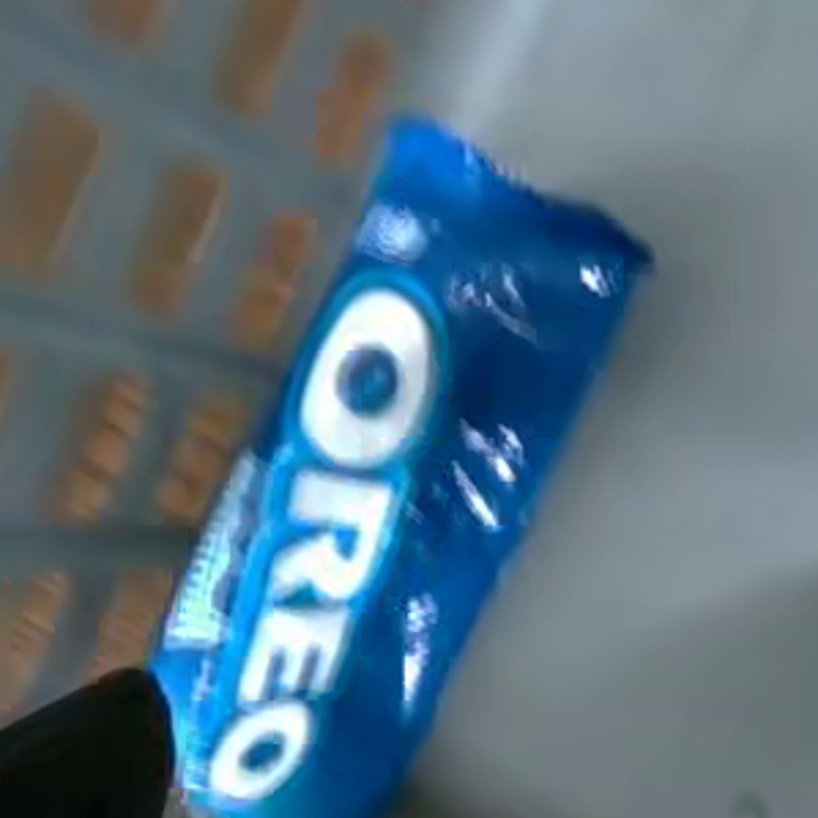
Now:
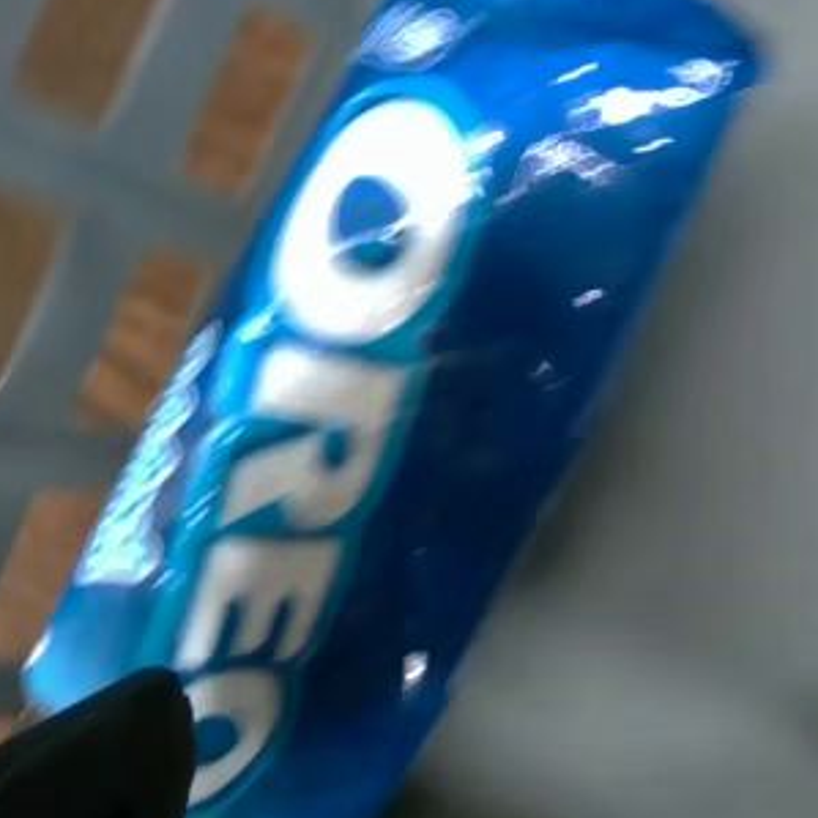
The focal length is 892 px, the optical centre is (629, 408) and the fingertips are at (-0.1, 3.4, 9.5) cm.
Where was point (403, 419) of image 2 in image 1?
[395, 520]
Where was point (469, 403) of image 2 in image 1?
[444, 506]
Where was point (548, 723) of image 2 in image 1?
[508, 739]
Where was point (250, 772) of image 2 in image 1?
[295, 778]
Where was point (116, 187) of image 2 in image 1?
[179, 357]
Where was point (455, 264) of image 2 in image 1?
[433, 407]
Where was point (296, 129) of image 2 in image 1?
[309, 297]
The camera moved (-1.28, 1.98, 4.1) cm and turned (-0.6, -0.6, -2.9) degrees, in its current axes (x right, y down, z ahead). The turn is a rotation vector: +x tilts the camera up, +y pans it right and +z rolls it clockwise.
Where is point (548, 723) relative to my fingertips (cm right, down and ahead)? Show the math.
In image 1: (508, 739)
Lens distortion: small
Without the rotation = (508, 739) rotated by (0.6, 0.6, 2.9) degrees = (502, 722)
Parallax in x = 502 - 548 = -46 px
Pixels from centre = 502 - 629 = -127 px
Depth = (focal length * move right - pixels from centre * move ahead) / parallax = (892 * (-1.28) - (-127) * 4.1) / (-46) = (-1141.76 - (-520.7)) / (-46) = -621.06 / (-46) = 13.5 cm
Right of the camera = (x - centre x) * depth / focal length = (548 - 629) * 13.5 / 892 = -1.2 cm
Down from the camera = (y - centre y) * depth / focal length = (723 - 408) * 13.5 / 892 = 4.8 cm
Offset = (right, down, depth) - fingertips = (-1.2, 4.8, 13.5) - (-0.1, 3.4, 9.5) = (-1.1, 1.4, 4.0) cm
Between the fingers? no
